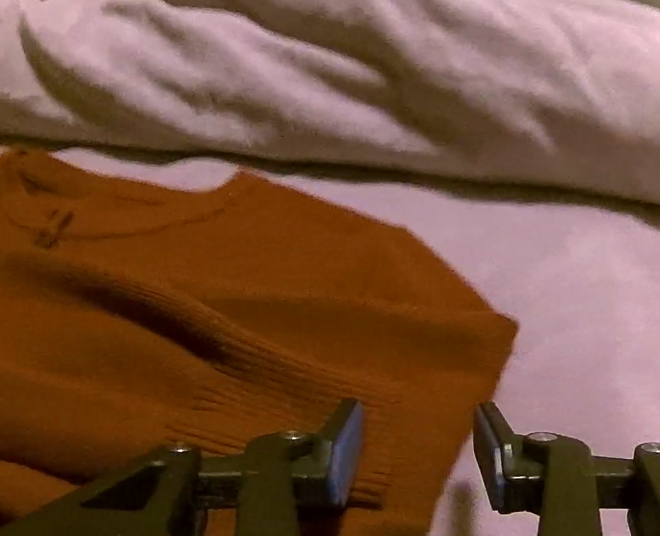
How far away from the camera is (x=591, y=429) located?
0.189 meters

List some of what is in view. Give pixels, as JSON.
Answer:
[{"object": "ribbed hem", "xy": [289, 386]}]

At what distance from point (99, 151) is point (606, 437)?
1.281 feet

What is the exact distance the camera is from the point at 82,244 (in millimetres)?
250

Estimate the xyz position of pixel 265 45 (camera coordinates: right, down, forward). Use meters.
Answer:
(-0.052, -0.163, 0.353)

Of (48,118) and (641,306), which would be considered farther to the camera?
(48,118)

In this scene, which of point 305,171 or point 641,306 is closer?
point 641,306

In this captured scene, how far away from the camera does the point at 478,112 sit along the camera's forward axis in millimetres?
322

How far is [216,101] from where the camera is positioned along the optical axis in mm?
348

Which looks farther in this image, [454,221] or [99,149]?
[99,149]

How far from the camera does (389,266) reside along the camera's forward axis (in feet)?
0.829

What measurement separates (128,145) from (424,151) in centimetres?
22.3

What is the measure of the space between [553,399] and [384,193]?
186 mm

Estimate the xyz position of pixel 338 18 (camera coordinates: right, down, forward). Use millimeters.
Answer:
(0, -179, 339)

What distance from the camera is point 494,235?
12.16 inches

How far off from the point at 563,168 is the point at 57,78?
0.401 m

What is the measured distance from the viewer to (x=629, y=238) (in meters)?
0.321

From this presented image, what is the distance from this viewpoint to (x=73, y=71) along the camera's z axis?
1.157ft
